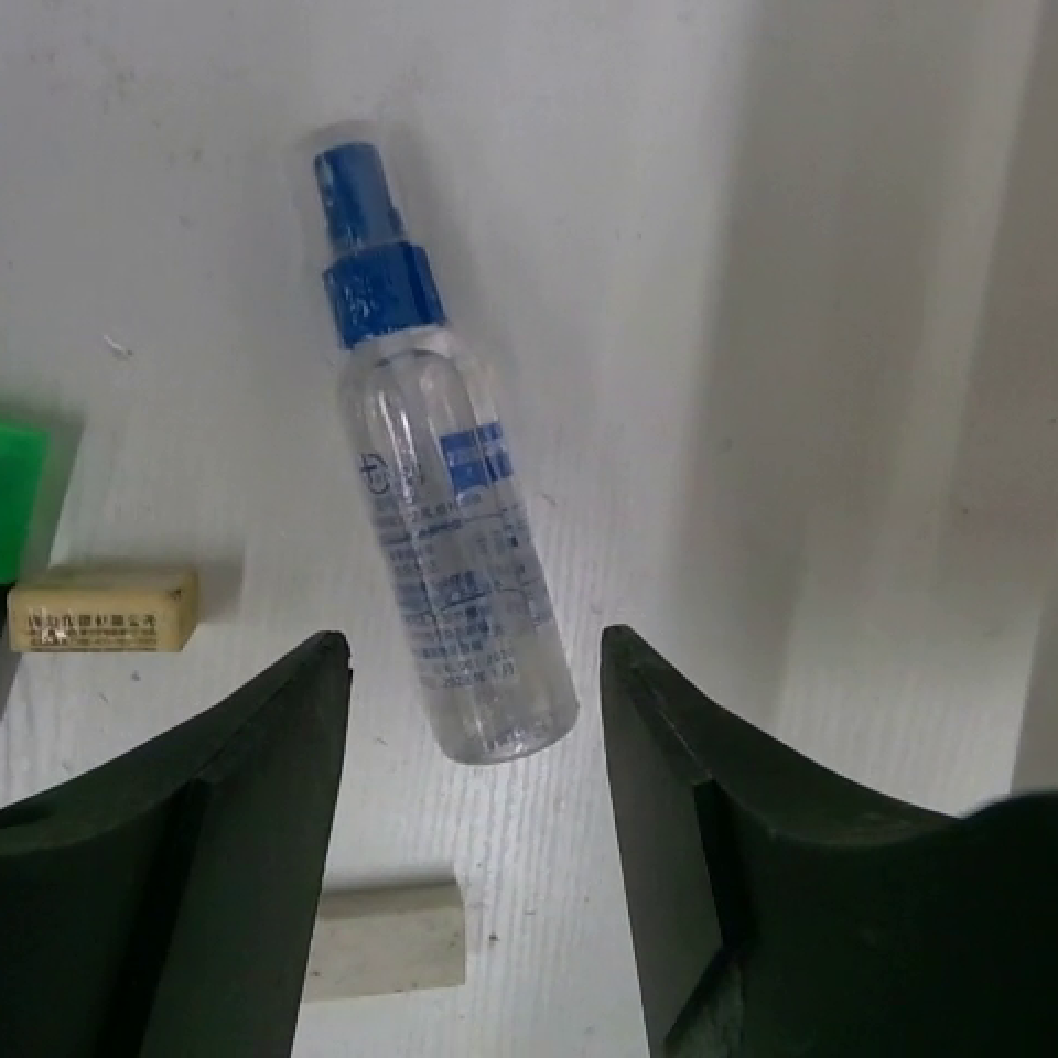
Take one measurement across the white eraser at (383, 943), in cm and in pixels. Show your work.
Real size ~ 2.3 cm
Endpoints: (378, 891), (388, 992)
Size in the image = sqrt((388 - 378)**2 + (992 - 891)**2) = 101 px
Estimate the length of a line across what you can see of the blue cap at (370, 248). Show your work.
Real size ~ 3.8 cm
Endpoints: (341, 145), (394, 332)
Size in the image = sqrt((394 - 341)**2 + (332 - 145)**2) = 194 px
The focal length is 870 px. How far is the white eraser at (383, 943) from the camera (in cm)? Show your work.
Depth = focal length * real size / size in the image = 870 * 2.3 / 101 = 19.8 cm
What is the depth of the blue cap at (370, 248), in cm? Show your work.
Depth = focal length * real size / size in the image = 870 * 3.8 / 194 = 17.0 cm
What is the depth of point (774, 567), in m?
0.22
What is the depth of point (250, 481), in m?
0.19
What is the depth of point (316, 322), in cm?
19.2
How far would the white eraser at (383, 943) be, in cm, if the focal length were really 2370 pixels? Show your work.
Depth = focal length * real size / size in the image = 2370 * 2.3 / 101 = 54.0 cm
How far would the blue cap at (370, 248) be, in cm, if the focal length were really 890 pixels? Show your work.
Depth = focal length * real size / size in the image = 890 * 3.8 / 194 = 17.4 cm
